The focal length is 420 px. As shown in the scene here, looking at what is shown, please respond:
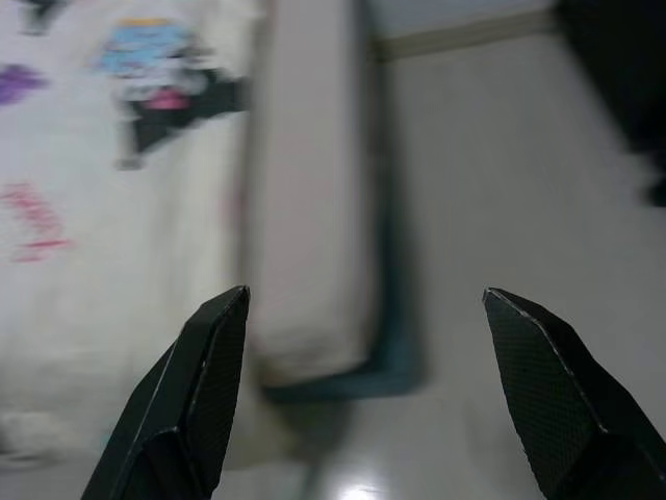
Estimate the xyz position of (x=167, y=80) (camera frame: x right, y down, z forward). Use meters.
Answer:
(-0.201, -0.201, 0.520)

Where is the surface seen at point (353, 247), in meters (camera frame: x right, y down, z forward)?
(0.021, 0.001, 0.418)

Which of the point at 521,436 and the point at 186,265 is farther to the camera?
the point at 186,265

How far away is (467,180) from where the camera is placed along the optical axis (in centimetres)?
90.5

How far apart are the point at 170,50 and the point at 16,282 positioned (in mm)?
344

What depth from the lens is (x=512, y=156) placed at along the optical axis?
91.2cm

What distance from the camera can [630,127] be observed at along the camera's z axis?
885mm

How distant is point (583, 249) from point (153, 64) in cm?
77.4

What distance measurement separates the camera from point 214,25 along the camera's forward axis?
22.98 inches

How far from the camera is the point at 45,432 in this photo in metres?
0.394

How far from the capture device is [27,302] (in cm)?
37.6

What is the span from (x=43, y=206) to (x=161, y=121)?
15.0cm

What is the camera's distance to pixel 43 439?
0.399 metres

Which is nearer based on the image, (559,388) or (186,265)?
(559,388)

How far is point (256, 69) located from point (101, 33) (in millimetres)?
254

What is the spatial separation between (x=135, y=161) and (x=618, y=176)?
867 millimetres

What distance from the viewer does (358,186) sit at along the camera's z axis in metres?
0.456

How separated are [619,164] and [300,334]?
80.5cm

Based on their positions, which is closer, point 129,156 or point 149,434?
point 149,434

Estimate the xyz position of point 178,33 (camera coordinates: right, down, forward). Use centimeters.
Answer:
(-20.8, -28.7, 57.9)

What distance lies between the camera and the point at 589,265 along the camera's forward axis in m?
0.778

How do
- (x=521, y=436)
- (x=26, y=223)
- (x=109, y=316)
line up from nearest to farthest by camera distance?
(x=521, y=436) < (x=109, y=316) < (x=26, y=223)

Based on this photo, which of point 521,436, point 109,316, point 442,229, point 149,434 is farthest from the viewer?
point 442,229
